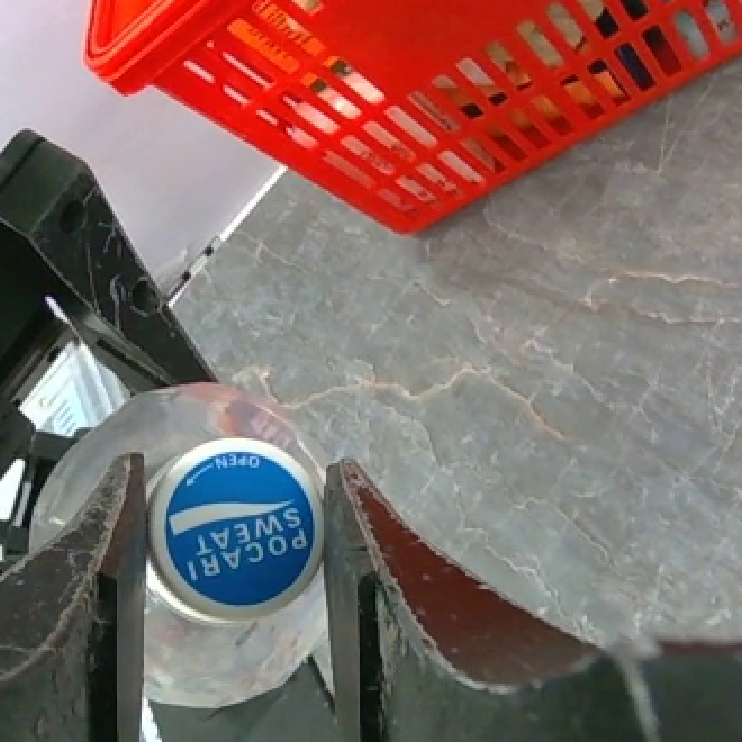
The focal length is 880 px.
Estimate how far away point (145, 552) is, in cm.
13.6
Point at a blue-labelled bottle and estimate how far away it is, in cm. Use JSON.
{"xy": [234, 473], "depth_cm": 14.2}
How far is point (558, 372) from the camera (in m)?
0.460
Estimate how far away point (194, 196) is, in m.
0.782
